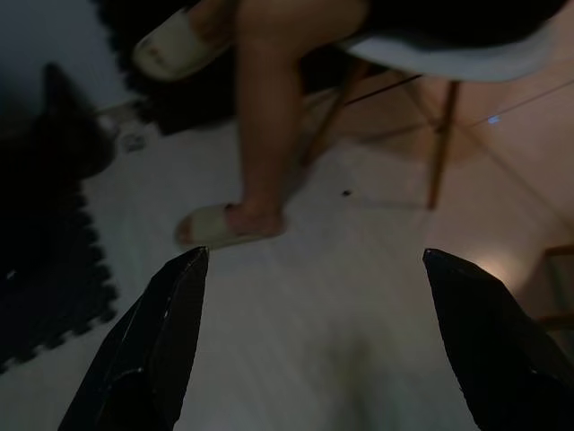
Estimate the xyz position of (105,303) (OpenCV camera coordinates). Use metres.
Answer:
(-0.408, 0.206, 0.817)

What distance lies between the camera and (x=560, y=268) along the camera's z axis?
34.54 inches

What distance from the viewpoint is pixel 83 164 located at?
93.7cm

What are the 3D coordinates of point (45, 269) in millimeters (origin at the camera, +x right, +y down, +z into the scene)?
(-566, 137, 851)

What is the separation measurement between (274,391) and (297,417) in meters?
0.065

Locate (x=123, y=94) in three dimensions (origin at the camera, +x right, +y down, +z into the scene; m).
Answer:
(-0.454, -0.323, 1.008)

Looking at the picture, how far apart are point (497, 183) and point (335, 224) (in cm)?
48.0

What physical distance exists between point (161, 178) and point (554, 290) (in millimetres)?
1018

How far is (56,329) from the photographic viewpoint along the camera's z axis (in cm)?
78.9

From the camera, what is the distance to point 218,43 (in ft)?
2.510

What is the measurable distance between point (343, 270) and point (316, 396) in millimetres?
281

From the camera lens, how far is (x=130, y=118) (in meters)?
1.068

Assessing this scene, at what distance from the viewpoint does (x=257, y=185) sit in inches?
30.57

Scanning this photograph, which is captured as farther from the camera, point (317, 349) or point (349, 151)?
point (349, 151)

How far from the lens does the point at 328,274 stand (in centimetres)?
87.1

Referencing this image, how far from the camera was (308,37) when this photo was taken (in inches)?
22.85

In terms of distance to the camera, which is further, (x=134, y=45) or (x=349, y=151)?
(x=349, y=151)

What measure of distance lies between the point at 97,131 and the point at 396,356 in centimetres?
91.0

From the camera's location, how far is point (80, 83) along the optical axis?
3.065ft

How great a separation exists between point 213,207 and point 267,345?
1.109 feet
